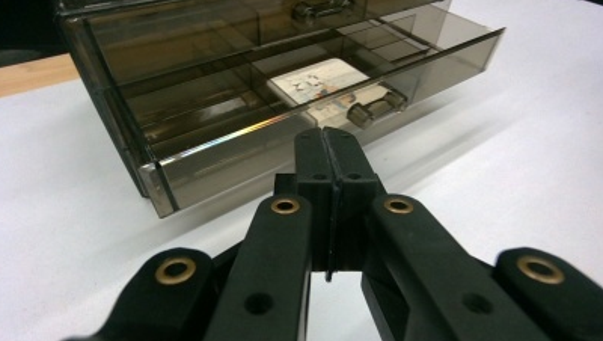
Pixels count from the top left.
Q: How far is the spot at pixel 510,145 from me, looking through this camera? Spell it out.
A: Twenty-three centimetres
Q: How far is the spot at pixel 383,305 from me, looking through this camera? Spell it out.
A: Seven centimetres
Q: How far is the spot at pixel 475,189 from me, looking through this camera? Spell it out.
A: Twenty centimetres
